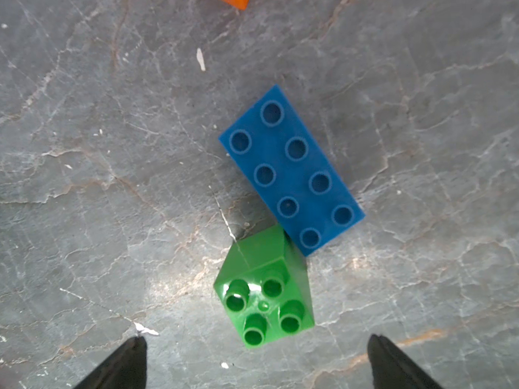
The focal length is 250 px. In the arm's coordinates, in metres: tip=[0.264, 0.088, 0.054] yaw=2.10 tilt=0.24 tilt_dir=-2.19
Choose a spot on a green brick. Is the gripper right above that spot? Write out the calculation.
Green brick: at (266, 289)
Where the gripper would land: (262, 332)
Gap right in the image ≈ 0.001 m
Gap up in the image ≈ 0.018 m
Image right, in the arm's axes = (cos(yaw), sin(yaw)) = (cos(2.10), sin(2.10)) = (-0.505, 0.863)
Image up, in the arm's axes = (-sin(yaw), cos(yaw)) = (-0.863, -0.505)
Move = gap right × image right + gap up × image up = 0.001 × (-0.505, 0.863) + 0.018 × (-0.863, -0.505) = (-0.016, -0.008) m
Goal = tip + move = (0.264, 0.088) + (-0.016, -0.008) = (0.248, 0.080) m
Distance to move = √((-0.016)² + (-0.008)²) = 0.018 m
Lined up (within 0.02 m)? 0.018 < 0.02, so yes
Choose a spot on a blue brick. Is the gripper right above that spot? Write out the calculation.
Blue brick: at (290, 168)
Where the gripper would land: (262, 332)
Gap right in the image ≈ 0.009 m
Gap up in the image ≈ 0.061 m
Image right, in the arm's axes = (cos(yaw), sin(yaw)) = (cos(2.10), sin(2.10)) = (-0.505, 0.863)
Image up, in the arm's axes = (-sin(yaw), cos(yaw)) = (-0.863, -0.505)
Move = gap right × image right + gap up × image up = 0.009 × (-0.505, 0.863) + 0.061 × (-0.863, -0.505) = (-0.057, -0.023) m
Goal = tip + move = (0.264, 0.088) + (-0.057, -0.023) = (0.207, 0.065) m
Distance to move = √((-0.057)² + (-0.023)²) = 0.061 m
Lined up (within 0.02 m)? 0.061 ≥ 0.02, so no
